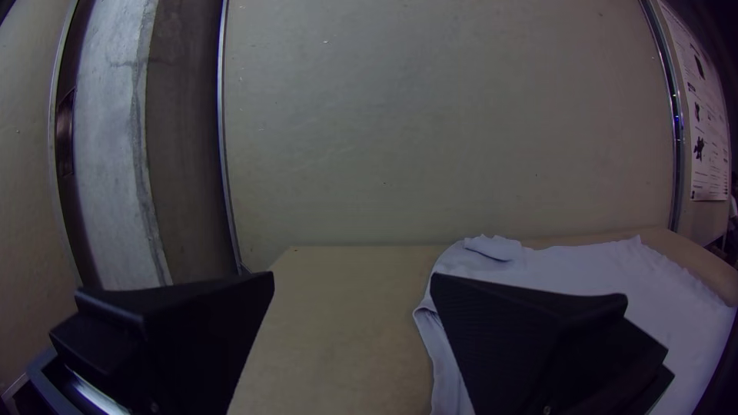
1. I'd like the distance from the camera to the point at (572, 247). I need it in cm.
41.6 centimeters
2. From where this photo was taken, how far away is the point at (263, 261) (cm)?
66.4 centimeters
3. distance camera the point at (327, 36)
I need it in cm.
49.7 centimeters
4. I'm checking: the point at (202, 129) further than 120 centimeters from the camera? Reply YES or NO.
NO
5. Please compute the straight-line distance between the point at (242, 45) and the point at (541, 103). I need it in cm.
72.5 centimeters
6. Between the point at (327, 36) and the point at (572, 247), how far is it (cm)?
70.5 centimeters
